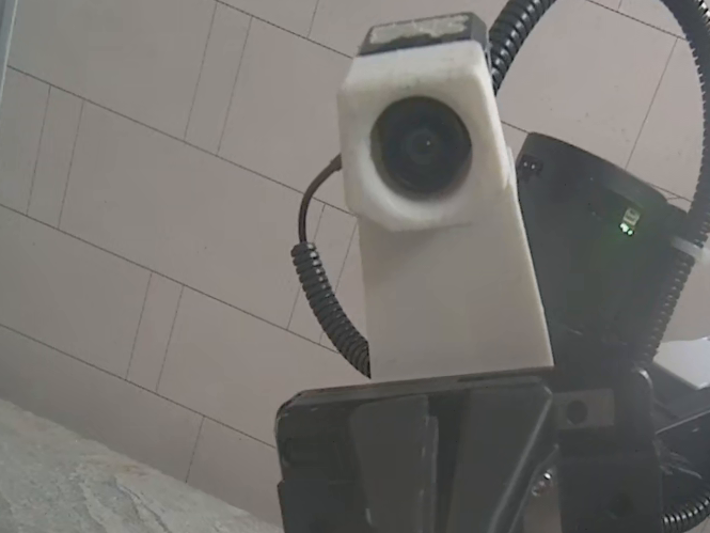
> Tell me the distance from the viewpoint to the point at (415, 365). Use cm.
about 17.6 cm
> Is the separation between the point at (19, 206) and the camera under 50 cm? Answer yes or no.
no
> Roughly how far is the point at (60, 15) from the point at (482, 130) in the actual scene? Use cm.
about 70.9 cm
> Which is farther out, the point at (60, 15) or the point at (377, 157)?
the point at (60, 15)
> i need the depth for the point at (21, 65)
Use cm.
about 80.5 cm
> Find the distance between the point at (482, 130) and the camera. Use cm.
about 17.2 cm
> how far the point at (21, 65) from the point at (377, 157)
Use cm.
about 71.8 cm
